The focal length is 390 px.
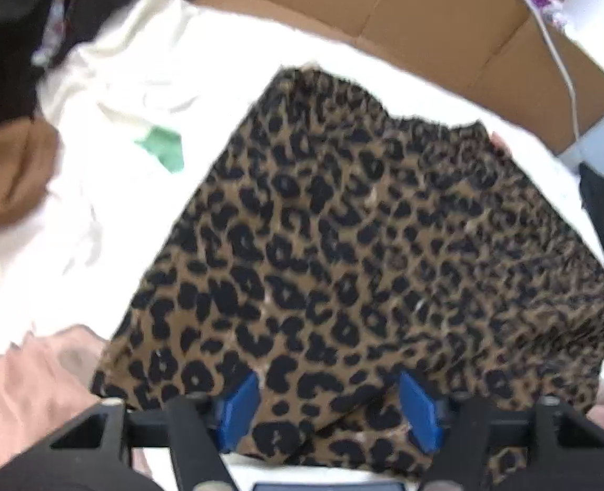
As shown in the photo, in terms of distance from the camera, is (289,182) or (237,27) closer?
(289,182)

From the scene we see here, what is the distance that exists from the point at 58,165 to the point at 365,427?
297 mm

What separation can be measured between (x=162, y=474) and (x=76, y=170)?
0.22 metres

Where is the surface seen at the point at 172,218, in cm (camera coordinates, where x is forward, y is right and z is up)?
(27.1, -9.4, 2.0)

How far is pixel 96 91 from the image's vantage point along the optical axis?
0.954ft

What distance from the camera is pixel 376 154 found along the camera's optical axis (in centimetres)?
34.7

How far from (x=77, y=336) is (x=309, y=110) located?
0.28m

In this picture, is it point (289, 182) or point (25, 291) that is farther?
point (289, 182)

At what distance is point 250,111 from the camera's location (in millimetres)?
319

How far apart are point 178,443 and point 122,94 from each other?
322 millimetres

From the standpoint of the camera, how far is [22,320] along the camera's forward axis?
194mm

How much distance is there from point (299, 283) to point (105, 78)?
0.853 ft

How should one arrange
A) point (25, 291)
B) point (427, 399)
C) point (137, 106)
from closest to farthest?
point (427, 399)
point (25, 291)
point (137, 106)

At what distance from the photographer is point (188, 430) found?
3.01 inches

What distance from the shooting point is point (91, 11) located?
0.29m

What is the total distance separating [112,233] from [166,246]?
4.2 cm

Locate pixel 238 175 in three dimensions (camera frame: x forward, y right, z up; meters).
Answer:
(0.283, -0.047, 0.052)

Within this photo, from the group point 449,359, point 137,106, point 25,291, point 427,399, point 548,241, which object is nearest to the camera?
point 427,399

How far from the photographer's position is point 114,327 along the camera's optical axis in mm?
219

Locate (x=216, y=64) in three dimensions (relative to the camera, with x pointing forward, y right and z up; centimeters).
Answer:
(37.6, -9.3, 19.6)

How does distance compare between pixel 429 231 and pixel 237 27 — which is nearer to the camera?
pixel 429 231

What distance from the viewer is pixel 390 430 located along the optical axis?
0.765ft

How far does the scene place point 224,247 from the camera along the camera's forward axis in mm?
259
